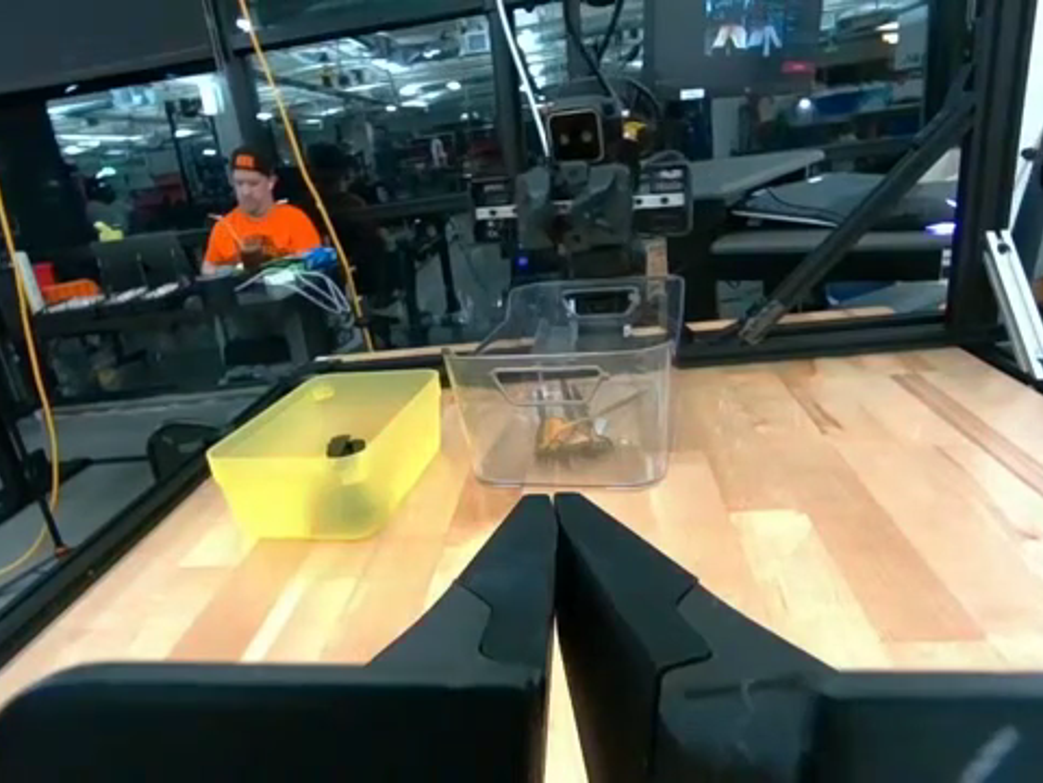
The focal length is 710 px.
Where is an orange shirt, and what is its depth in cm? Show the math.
Location: (285, 235)
Endpoints: (210, 240), (311, 224)
Apparent size = √((311 - 210)² + (240 - 224)²) = 102 px
Real size ≈ 39.3 cm
Depth = focal length · real size / apparent size = 710 · 39.3 / 102 = 273.6 cm
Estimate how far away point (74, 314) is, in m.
2.114
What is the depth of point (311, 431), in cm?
63.9
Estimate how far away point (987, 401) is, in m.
0.569
